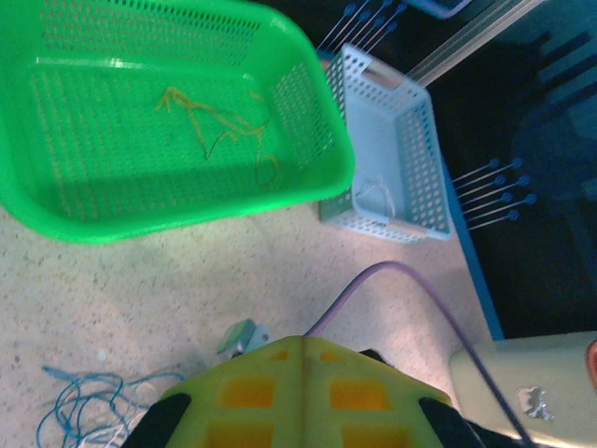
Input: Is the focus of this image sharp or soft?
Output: Soft
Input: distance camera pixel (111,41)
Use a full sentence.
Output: The image puts pixel (111,41) at a depth of 0.405 metres.
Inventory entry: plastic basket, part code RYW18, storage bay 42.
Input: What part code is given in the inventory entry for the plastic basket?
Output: The part code is RYW18.
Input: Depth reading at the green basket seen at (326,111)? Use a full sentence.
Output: In camera coordinates, the green basket seen at (326,111) has a depth of 0.482 metres.
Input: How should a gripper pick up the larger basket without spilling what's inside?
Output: Grip the rim and keep it level.
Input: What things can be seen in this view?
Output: A green basket with yellow string in it, a pale blue basket, a tangle of blue and white cord, a small teal object, a purple cable, a cream-coloured object and a yellow gripper on a speckled surface.
